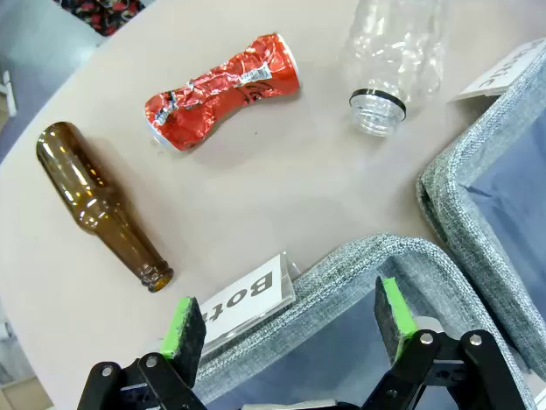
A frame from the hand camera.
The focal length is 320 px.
Range to the spot at pixel (344, 282)?
Answer: approx. 0.169 metres
If you measured straight from the spot at pixel (391, 197) to the spot at pixel (14, 268) with a ruler, what would you get?
Answer: approx. 0.431 metres
Between the spot at pixel (14, 268) and the spot at pixel (40, 53), which is nearer the lens?
Answer: the spot at pixel (14, 268)
Give me the depth of the spot at pixel (136, 117).
Answer: approx. 0.286 metres
How far off is the spot at pixel (136, 117) from the spot at pixel (40, 53)?
Answer: approx. 2.072 metres
What distance separates the spot at pixel (391, 197) from the camera?
Answer: approx. 0.241 metres
